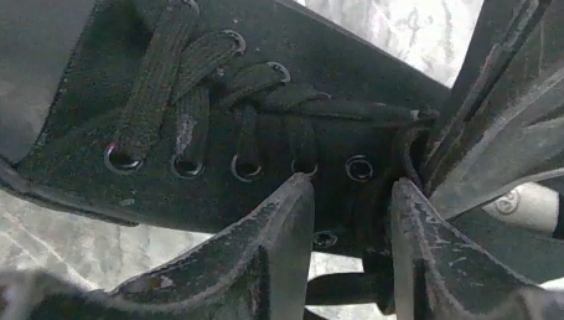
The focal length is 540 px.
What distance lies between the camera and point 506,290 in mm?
71

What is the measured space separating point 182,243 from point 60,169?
0.059 metres

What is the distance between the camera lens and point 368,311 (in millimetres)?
215

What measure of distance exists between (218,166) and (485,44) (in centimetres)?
8.0

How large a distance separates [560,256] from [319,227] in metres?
0.084

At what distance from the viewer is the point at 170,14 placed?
0.495 feet

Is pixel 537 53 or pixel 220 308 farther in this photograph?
pixel 537 53

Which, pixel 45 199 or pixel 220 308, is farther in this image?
pixel 45 199

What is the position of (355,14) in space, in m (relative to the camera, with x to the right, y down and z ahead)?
(0.031, -0.061, 0.219)

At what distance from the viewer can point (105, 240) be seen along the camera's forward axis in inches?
7.38

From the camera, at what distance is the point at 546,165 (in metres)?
0.134

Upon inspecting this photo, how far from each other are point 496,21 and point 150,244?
0.438 ft

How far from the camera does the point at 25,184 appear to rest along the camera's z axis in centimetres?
15.0

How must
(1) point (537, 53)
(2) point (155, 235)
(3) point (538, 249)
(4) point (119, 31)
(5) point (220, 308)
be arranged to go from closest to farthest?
(5) point (220, 308)
(1) point (537, 53)
(4) point (119, 31)
(3) point (538, 249)
(2) point (155, 235)

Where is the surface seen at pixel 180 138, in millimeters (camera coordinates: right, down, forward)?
(-26, -6, 149)

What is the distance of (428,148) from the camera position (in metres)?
0.137

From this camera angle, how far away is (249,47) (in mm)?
163

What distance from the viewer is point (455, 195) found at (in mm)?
136

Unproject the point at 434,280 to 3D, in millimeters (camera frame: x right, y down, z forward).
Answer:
(23, 18, 78)

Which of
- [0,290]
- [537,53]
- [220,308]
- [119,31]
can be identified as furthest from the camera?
[119,31]

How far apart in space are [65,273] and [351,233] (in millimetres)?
91

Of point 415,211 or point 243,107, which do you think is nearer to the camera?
point 415,211

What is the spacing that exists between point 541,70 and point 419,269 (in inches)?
2.01
